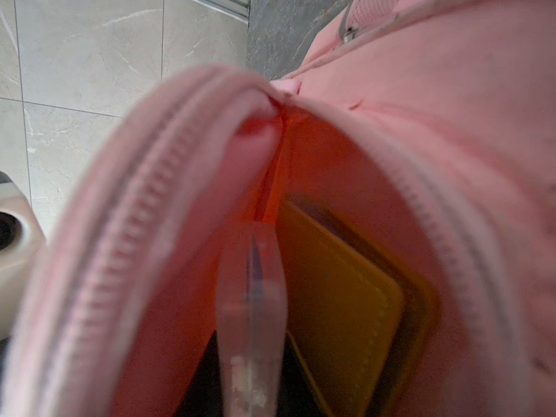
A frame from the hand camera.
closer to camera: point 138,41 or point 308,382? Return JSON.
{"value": "point 308,382"}

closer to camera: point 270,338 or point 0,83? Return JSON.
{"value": "point 270,338"}

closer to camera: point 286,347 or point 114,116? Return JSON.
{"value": "point 286,347"}

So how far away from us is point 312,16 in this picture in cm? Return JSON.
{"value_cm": 35.4}

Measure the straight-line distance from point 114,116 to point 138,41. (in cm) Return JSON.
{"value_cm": 16.1}

